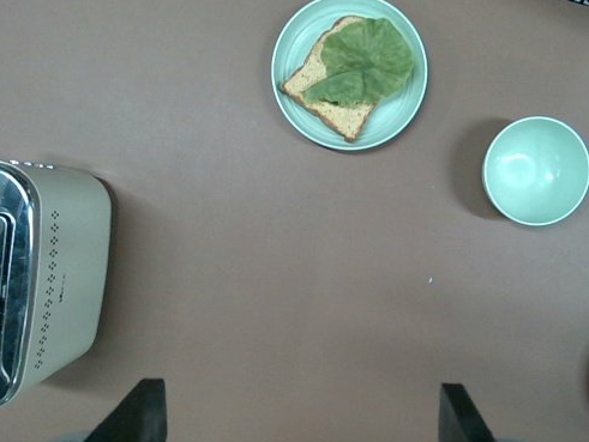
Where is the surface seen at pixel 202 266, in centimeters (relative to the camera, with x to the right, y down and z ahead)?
(-12.3, 6.2, 63.6)

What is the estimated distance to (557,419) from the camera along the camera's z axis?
612 millimetres

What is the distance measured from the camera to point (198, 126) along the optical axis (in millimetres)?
631

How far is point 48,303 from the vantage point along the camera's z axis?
50.4 cm

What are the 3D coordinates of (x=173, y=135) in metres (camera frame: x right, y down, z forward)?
(-0.160, -0.113, 0.634)

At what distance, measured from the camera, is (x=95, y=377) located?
650mm

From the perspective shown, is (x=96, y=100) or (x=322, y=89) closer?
(x=322, y=89)

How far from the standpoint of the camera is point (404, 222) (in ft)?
2.026

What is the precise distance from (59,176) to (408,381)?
50.4cm

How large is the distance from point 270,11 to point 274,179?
221mm

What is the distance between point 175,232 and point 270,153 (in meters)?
0.166

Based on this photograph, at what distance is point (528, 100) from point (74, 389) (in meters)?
0.731

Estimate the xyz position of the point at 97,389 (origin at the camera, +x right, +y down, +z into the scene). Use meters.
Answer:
(-0.268, 0.232, 0.650)

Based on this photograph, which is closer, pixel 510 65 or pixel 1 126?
pixel 510 65

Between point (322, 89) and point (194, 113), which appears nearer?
point (322, 89)

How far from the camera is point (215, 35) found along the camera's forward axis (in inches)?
24.65

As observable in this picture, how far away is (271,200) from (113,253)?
22.5cm

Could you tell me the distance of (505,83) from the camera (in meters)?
0.605

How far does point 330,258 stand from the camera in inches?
24.60

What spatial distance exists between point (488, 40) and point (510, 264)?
30.3 centimetres

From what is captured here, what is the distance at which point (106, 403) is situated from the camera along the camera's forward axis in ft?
2.132
